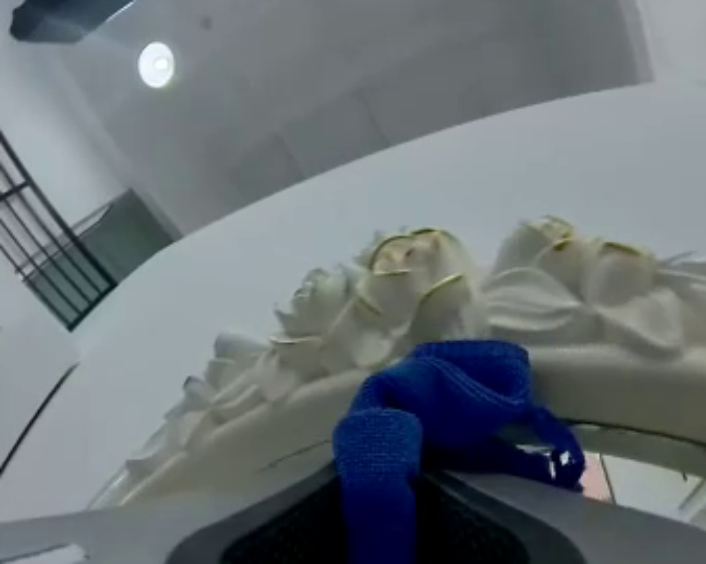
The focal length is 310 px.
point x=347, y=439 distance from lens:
9.0 centimeters
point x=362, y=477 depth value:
8.3 centimeters
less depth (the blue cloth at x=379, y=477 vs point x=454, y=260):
the blue cloth at x=379, y=477
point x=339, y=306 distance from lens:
13.9 centimeters
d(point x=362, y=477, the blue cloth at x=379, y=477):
0.5 centimeters
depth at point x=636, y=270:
7.6 centimeters
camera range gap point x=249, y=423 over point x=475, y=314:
3.3 centimeters
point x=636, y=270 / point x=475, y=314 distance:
5.5 centimeters
